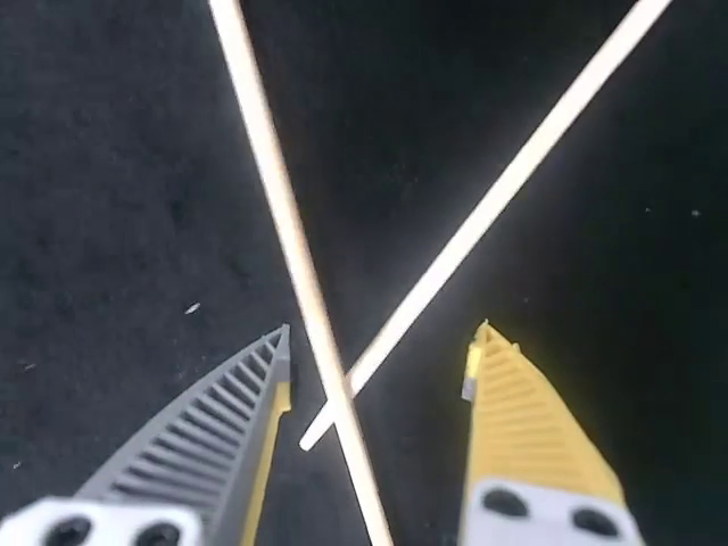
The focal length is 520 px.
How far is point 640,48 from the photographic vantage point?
128 millimetres

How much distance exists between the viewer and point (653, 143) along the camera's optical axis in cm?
13.4

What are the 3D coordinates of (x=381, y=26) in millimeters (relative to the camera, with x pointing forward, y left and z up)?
(128, -7, 59)

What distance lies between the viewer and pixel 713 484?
0.511 feet

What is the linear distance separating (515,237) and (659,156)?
1.63 inches

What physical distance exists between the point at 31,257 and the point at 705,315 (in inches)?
7.35

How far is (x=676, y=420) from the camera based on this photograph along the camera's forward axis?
15.1 centimetres

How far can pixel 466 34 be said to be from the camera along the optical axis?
0.423 feet

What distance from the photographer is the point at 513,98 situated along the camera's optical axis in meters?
0.134

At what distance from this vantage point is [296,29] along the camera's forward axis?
0.129 metres

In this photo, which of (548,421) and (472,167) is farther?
(472,167)

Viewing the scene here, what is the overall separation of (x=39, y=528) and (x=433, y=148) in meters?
0.114

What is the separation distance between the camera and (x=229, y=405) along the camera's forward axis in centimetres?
10.0

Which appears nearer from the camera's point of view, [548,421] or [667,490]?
[548,421]

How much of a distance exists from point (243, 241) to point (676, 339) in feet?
0.404

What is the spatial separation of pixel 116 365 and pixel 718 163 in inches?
6.81

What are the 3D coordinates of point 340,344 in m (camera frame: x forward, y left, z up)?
(0.147, 0.003, -0.022)

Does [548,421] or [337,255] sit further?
[337,255]

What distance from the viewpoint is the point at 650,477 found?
15.5 cm

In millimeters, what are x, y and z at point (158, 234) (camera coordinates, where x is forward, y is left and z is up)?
(140, 52, 9)

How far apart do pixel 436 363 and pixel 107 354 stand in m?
0.094
